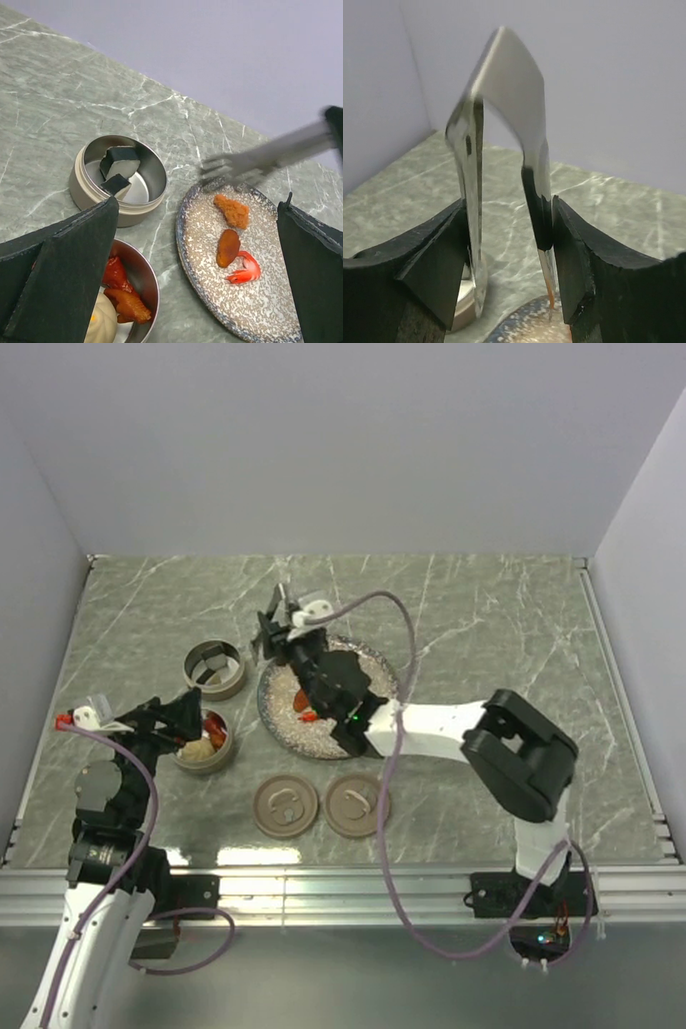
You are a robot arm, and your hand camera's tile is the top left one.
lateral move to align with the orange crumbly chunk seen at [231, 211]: 0.043 meters right
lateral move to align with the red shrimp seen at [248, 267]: 0.065 meters right
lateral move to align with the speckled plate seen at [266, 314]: 0.088 meters right
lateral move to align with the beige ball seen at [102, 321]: 0.084 meters left
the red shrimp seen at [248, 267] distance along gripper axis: 0.074 meters
